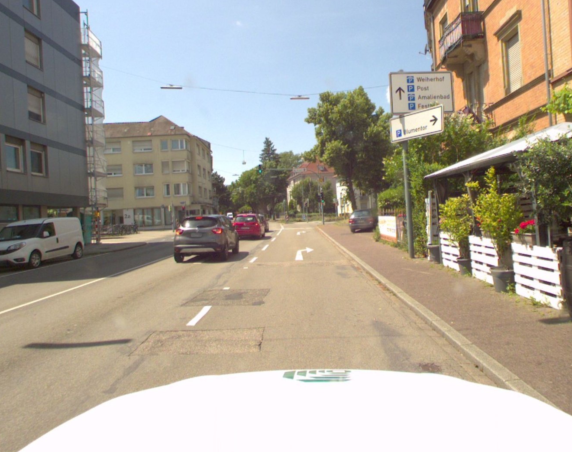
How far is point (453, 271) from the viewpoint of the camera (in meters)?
9.16

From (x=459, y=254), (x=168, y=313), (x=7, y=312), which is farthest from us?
(x=459, y=254)

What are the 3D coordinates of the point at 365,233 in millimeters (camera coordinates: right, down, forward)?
(5078, 449, 26152)

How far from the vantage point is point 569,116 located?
10.3m

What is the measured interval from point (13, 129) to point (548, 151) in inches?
865

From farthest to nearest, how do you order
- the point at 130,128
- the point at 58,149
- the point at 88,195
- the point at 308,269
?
the point at 130,128 → the point at 88,195 → the point at 58,149 → the point at 308,269

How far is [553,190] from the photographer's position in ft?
16.2

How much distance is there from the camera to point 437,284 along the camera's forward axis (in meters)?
7.92

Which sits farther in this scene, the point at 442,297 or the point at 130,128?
the point at 130,128

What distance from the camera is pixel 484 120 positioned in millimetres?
14131

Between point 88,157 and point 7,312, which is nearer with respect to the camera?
point 7,312

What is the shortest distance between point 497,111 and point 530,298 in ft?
34.2

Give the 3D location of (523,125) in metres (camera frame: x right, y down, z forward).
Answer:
(6.73, -2.81, 11.33)

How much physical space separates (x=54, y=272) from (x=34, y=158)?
1054cm

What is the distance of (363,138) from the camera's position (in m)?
35.6

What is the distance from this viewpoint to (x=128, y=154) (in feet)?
181

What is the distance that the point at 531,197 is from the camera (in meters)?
5.17

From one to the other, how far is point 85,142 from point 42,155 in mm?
4550

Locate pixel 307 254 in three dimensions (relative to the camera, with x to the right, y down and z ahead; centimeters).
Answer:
(86, 104, 1574)

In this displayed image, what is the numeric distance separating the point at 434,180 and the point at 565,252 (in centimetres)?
526

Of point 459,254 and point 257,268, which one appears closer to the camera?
point 459,254

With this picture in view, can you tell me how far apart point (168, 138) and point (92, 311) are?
167ft

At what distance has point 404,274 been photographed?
9451 mm
